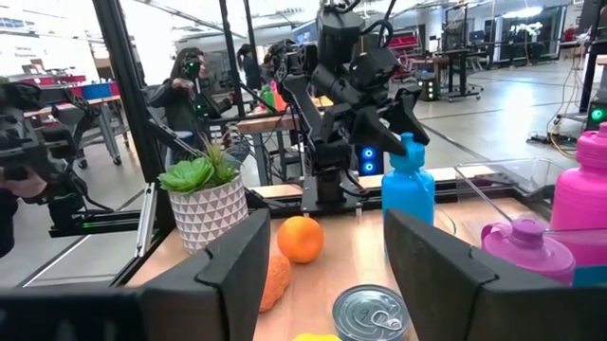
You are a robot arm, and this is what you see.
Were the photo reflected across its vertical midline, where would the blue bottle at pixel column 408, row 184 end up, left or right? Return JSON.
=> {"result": "left"}
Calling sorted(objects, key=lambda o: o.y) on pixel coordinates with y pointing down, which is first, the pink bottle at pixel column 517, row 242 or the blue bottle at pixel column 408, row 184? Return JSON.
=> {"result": "the blue bottle"}
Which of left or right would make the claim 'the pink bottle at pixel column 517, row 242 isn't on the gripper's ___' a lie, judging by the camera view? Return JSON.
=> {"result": "right"}
